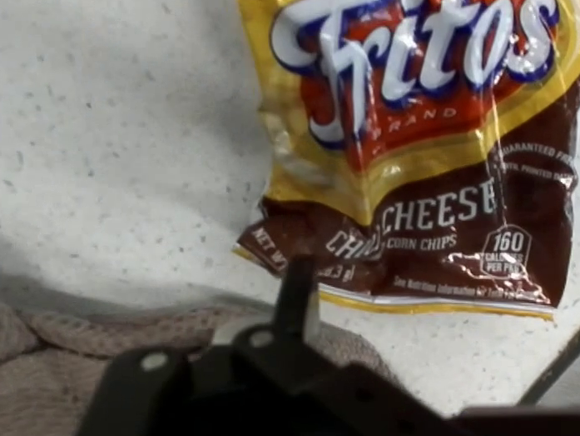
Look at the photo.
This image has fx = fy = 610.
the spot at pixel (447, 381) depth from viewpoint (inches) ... 10.5
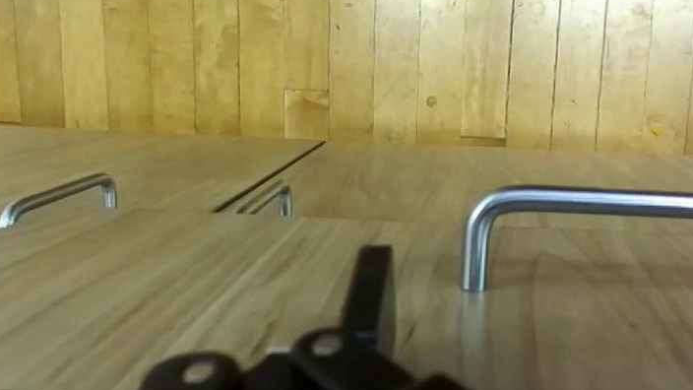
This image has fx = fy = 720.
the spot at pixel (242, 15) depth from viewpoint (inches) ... 36.3
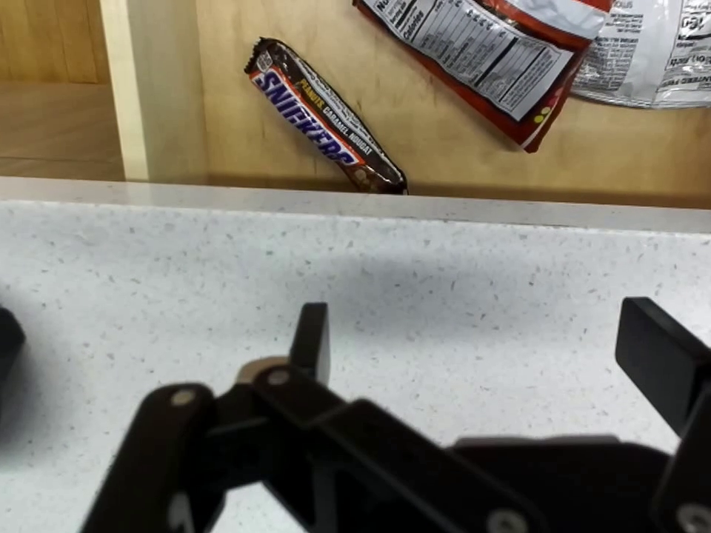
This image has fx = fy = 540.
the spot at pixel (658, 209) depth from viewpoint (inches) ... 9.1
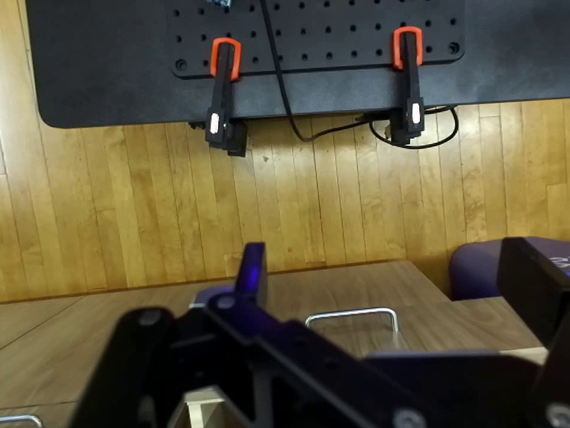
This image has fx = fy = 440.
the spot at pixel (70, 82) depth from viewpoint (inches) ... 18.8
